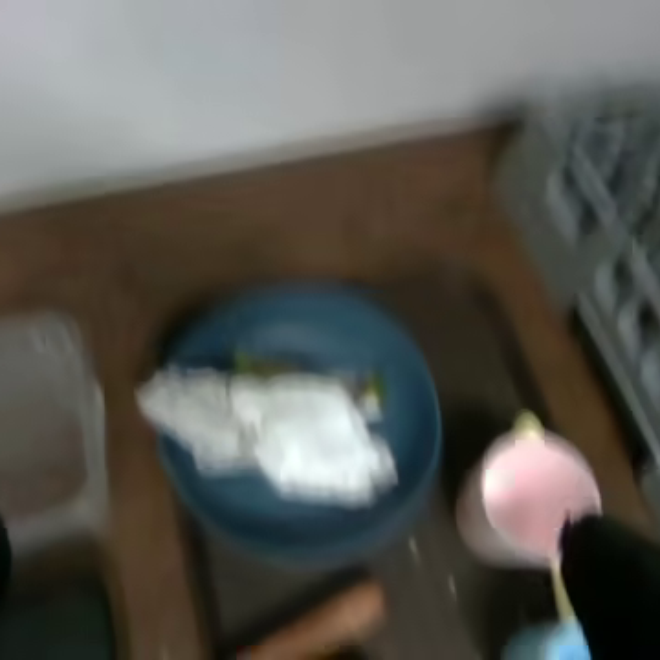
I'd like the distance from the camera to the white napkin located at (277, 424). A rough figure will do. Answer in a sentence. From the viewpoint of this photo, the white napkin is 41 cm away.
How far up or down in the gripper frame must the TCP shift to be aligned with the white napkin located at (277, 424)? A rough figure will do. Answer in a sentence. The TCP, moving up or down in gripper coordinates to center on the white napkin located at (277, 424), needs to go 16 cm down.
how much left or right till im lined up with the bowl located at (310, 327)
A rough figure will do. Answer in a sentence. The lateral move that lines the hand up with the bowl is 2 cm right.
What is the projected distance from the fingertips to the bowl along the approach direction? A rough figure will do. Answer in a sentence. To be level with the bowl, the gripper must still advance 36 cm.
